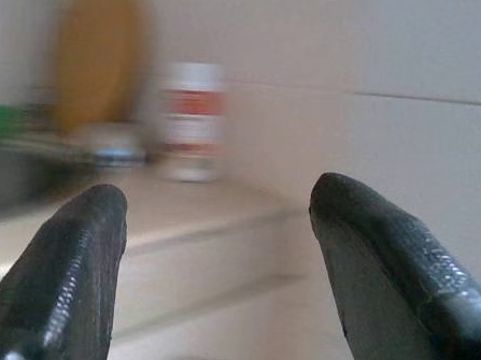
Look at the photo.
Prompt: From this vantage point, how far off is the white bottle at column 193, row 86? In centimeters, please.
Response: 49.3 cm, roughly.

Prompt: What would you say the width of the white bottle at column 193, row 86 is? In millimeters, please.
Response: It measures about 69 mm.

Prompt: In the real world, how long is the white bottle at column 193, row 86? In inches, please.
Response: Around 5.3 in, longest side.

